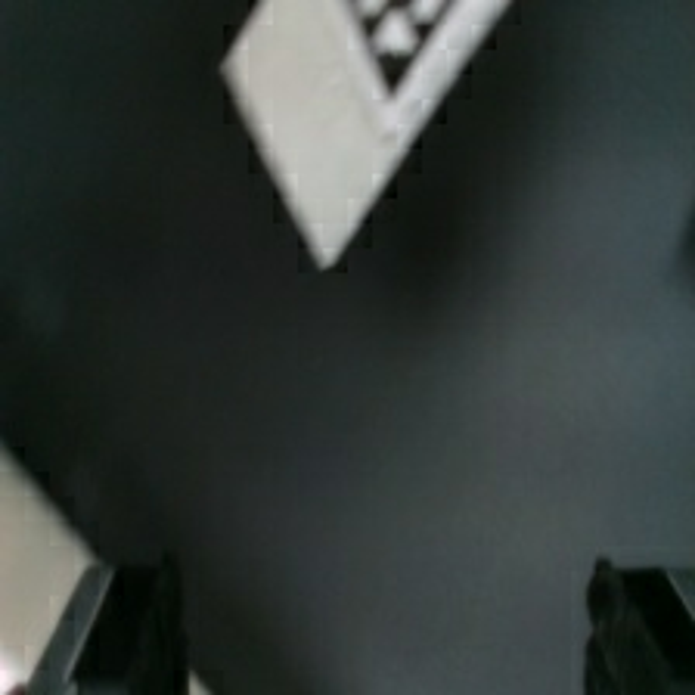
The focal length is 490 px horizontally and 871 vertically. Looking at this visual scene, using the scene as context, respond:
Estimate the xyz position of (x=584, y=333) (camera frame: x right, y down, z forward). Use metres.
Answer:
(0.065, -0.001, 0.137)

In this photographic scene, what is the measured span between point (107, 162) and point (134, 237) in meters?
0.01

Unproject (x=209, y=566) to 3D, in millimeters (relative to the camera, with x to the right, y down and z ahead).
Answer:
(-42, 37, 144)

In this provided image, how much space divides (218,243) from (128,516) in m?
0.05

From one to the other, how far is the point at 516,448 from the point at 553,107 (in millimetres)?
54

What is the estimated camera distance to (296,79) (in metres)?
0.11

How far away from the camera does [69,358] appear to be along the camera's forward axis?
133 millimetres

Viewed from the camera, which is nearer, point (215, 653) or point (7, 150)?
point (7, 150)

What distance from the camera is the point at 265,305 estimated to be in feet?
0.44

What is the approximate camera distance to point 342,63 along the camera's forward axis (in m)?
0.10

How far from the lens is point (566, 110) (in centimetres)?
12.8

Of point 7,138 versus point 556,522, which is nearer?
point 7,138

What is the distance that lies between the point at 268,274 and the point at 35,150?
61mm

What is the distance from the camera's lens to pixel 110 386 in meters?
0.14

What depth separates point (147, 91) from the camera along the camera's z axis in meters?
0.12

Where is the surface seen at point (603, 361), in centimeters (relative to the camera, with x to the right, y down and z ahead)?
(7.1, 0.3, 13.8)

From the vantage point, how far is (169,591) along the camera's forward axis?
80mm

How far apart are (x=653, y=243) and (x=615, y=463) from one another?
37 mm

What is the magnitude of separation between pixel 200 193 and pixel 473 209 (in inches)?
2.84

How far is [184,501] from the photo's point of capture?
14.1 centimetres
